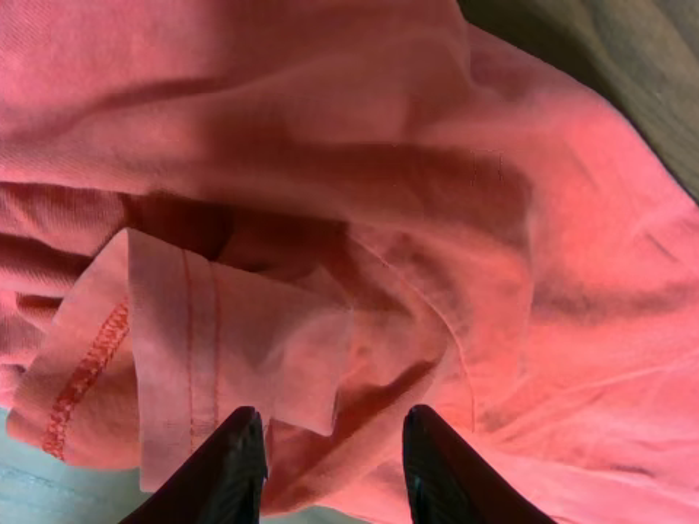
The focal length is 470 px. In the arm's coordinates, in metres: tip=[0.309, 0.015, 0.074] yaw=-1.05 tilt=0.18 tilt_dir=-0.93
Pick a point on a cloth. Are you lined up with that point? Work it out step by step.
Cloth: pixel (283, 205)
Where the gripper would land: (298, 297)
Gap right in the image ≈ -0.002 m
Gap up in the image ≈ 0.023 m
Image right, in the arm's axes = (cos(yaw), sin(yaw)) = (cos(-1.05), sin(-1.05)) = (0.498, -0.867)
Image up, in the arm's axes = (-sin(yaw), cos(yaw)) = (0.867, 0.498)
Move = gap right × image right + gap up × image up = -0.002 × (0.498, -0.867) + 0.023 × (0.867, 0.498) = (0.019, 0.013) m
Goal = tip + move = (0.309, 0.015) + (0.019, 0.013) = (0.328, 0.028) m
Length of the move = √(0.019² + 0.013²) = 0.023 m
Lined up (within 0.02 m)? 0.023 ≥ 0.02, so no
